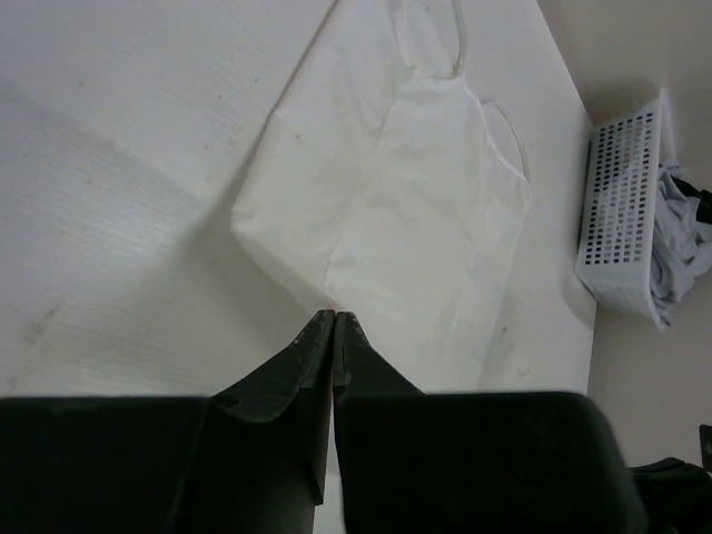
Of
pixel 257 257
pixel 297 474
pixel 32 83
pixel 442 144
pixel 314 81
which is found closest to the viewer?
pixel 297 474

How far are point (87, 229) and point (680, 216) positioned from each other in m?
0.82

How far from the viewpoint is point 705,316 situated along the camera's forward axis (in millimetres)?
728

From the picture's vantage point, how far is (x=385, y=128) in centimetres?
33.5

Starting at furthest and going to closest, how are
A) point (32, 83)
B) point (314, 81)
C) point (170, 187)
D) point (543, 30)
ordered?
1. point (543, 30)
2. point (314, 81)
3. point (170, 187)
4. point (32, 83)

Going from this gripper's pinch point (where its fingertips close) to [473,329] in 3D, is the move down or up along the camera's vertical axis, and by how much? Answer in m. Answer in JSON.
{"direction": "down", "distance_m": 0.041}

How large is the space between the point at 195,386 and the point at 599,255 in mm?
640

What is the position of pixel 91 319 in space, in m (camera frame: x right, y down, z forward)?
(-0.113, 0.021, 0.190)

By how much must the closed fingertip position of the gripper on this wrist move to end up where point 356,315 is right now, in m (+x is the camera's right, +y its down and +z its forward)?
(0.011, 0.014, 0.165)

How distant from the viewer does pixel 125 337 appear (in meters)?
0.20

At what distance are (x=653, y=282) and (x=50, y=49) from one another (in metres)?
0.81

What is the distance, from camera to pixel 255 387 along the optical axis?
8.3 cm

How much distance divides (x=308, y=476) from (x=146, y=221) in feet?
0.56

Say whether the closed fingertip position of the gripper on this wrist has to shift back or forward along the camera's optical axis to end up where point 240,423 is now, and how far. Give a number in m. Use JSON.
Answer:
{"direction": "back", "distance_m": 0.108}

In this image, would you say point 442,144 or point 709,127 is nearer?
point 442,144

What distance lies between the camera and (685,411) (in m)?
0.70

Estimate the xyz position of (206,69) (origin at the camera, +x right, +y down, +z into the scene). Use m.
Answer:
(-0.074, -0.107, 0.227)

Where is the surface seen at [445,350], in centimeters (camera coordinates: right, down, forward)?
(9.1, 7.3, 40.5)

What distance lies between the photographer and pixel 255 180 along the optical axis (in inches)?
9.86

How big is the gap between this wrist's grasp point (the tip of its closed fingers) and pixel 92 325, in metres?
0.12

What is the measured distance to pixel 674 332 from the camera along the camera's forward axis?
29.45 inches

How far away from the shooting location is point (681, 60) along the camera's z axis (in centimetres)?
62.5

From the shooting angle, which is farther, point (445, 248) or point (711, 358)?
point (711, 358)

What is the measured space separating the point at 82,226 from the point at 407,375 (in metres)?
0.26

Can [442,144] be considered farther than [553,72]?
No

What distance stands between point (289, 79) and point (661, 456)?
2.691ft

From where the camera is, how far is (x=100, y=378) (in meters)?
0.19
